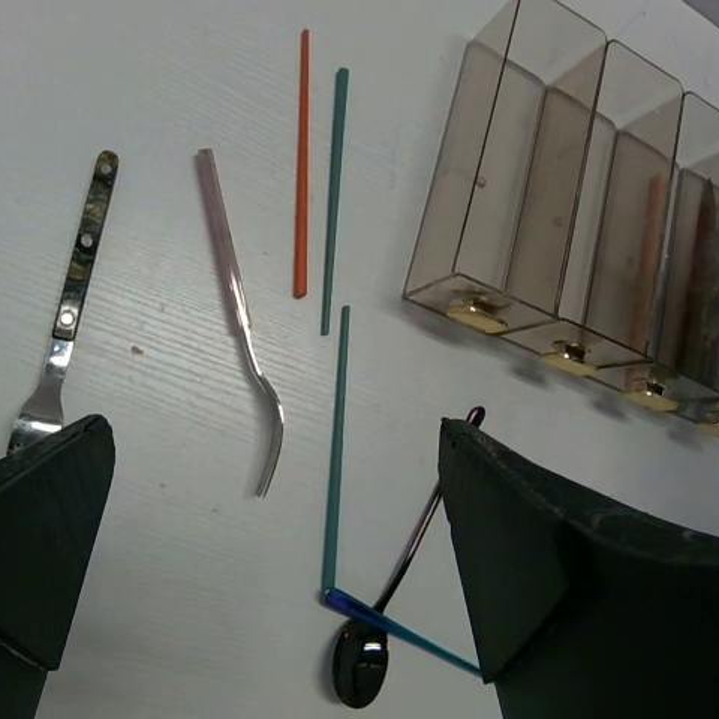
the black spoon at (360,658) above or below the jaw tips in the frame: below
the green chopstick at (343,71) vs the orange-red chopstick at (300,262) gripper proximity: the orange-red chopstick
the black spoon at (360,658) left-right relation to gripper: right
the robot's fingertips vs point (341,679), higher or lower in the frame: higher
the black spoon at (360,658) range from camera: 0.35 m
